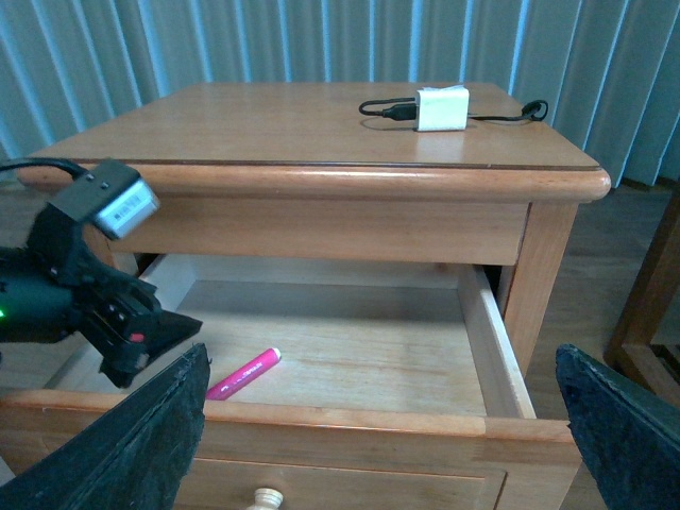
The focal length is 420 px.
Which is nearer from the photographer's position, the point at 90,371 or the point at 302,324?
the point at 90,371

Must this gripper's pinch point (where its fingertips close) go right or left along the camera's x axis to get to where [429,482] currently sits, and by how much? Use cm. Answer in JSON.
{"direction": "right", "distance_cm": 4.9}

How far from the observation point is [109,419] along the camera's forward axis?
7.3 cm

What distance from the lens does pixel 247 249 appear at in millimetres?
389

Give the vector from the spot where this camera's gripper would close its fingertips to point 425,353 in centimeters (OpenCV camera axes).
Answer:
(7.9, 7.3, 33.4)

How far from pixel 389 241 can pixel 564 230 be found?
0.145 m

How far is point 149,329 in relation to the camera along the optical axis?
0.287 m

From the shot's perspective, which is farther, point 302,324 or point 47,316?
point 302,324

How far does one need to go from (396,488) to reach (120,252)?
32.3 cm

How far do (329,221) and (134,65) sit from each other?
131.8 cm

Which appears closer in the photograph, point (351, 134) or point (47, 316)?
point (47, 316)

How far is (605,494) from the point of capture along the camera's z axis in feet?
0.276

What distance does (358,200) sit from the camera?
1.144 ft

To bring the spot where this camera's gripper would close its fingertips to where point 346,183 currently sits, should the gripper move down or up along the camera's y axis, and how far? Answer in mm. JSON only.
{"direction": "up", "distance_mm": 83}

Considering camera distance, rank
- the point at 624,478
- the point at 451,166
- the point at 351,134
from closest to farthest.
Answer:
1. the point at 624,478
2. the point at 451,166
3. the point at 351,134

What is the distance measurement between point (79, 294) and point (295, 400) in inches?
8.03

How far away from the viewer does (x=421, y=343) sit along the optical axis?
0.447m

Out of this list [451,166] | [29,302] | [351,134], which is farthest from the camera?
[351,134]

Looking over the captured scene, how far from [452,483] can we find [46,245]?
294 mm

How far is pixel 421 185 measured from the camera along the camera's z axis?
1.076 ft

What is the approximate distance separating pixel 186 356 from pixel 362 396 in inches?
12.63

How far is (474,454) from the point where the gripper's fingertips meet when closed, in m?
0.191

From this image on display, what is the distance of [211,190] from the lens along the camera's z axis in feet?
1.142

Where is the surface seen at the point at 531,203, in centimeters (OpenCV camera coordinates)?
(15.2, -4.5, 33.5)

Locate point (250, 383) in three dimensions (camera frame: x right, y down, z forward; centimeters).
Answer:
(-8.8, 12.0, 41.0)

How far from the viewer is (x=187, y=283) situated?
0.528m

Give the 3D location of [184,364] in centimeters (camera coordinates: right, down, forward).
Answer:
(-3.3, 2.2, 8.8)
